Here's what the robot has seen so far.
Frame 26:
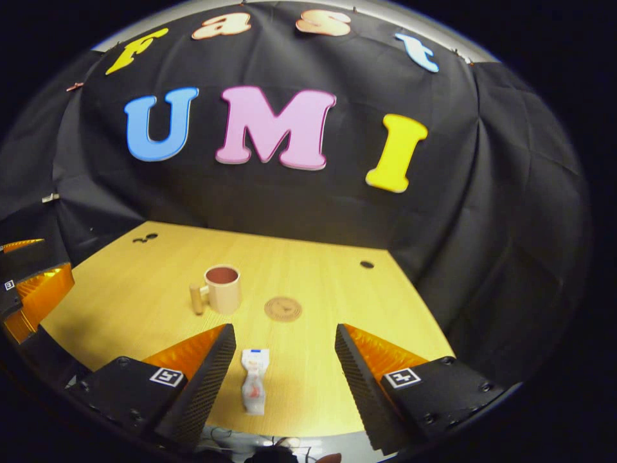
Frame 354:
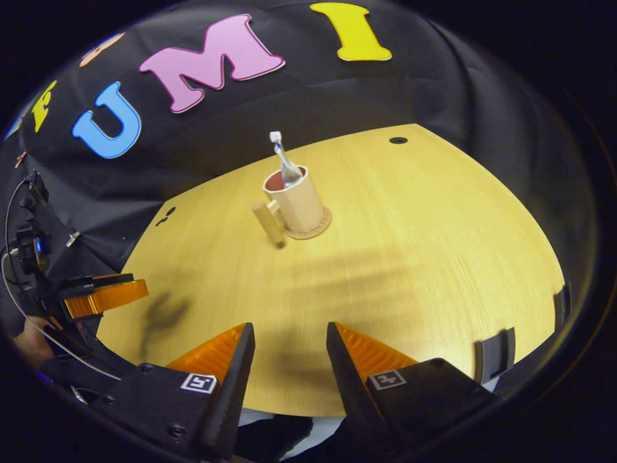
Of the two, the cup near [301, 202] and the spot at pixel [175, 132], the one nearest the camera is the cup near [301, 202].
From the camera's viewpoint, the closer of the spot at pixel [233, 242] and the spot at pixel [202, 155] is the spot at pixel [233, 242].
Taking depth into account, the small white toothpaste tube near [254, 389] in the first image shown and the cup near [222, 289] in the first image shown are 0.223 m apart.
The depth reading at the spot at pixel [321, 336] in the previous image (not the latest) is 0.365 m.
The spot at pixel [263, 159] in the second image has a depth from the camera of 0.654 m.
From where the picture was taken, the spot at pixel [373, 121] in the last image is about 0.548 m away.
